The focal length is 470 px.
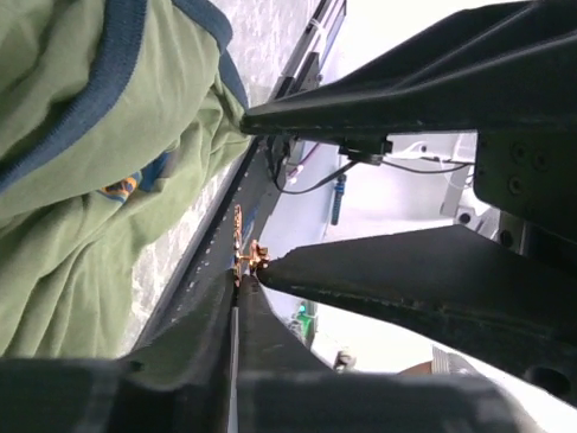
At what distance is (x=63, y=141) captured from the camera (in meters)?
0.168

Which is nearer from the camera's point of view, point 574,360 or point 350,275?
point 574,360

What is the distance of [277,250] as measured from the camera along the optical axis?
0.722m

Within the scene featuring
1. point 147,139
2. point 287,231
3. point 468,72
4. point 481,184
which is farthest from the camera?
point 287,231

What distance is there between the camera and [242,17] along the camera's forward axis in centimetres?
41.3

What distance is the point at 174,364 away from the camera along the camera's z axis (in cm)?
7.5

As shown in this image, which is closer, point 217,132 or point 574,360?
point 574,360

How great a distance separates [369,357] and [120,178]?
43.52 inches

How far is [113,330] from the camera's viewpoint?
286 millimetres

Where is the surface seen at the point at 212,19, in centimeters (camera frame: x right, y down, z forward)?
(-4.1, -10.6, 24.9)

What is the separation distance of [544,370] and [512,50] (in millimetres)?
77

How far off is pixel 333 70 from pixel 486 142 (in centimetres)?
73.0

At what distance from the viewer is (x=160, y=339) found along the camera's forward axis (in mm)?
89

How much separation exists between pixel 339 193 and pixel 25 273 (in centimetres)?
96.1

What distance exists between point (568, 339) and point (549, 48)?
0.062m

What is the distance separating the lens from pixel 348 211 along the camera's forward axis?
1.199 m

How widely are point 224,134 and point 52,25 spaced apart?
0.691 ft

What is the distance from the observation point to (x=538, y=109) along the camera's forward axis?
0.092m

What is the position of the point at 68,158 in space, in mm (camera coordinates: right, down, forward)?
(-88, -23, 179)

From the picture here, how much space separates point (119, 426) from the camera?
0.120 feet

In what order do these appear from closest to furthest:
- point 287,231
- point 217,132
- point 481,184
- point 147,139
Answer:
1. point 481,184
2. point 147,139
3. point 217,132
4. point 287,231

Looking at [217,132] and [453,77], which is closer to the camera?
[453,77]

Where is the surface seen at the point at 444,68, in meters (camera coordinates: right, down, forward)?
(0.038, -0.036, 0.116)
